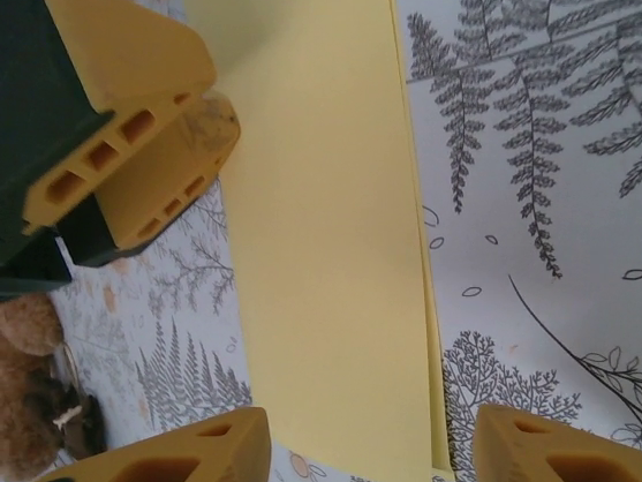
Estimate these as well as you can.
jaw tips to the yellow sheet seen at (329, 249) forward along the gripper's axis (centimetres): 6.6
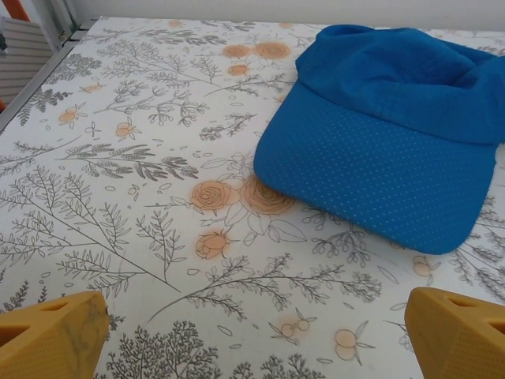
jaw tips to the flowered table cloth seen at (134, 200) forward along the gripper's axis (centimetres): 12.4
